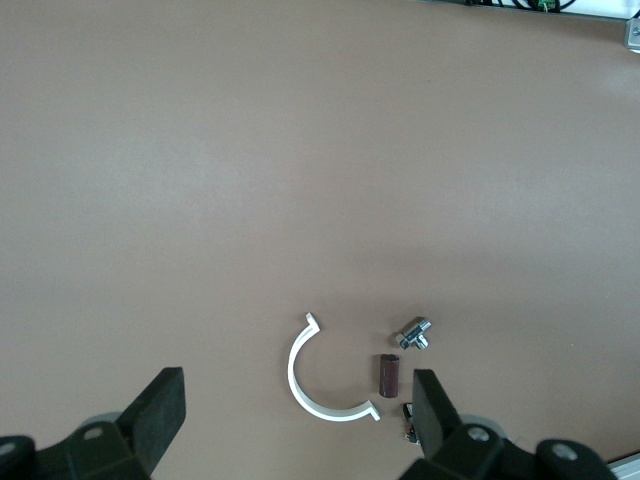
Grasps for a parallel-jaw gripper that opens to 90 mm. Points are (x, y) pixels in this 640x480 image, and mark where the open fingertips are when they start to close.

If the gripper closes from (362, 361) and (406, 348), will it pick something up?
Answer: No

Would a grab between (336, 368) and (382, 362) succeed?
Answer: No

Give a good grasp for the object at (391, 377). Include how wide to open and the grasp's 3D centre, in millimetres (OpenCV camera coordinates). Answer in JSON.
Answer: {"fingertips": [[373, 373], [401, 374]], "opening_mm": 46, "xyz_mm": [102, 206, 617]}

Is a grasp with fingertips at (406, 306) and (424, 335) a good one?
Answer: No

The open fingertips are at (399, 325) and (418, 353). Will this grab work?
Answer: Yes

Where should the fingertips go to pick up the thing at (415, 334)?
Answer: [[405, 320], [424, 349]]

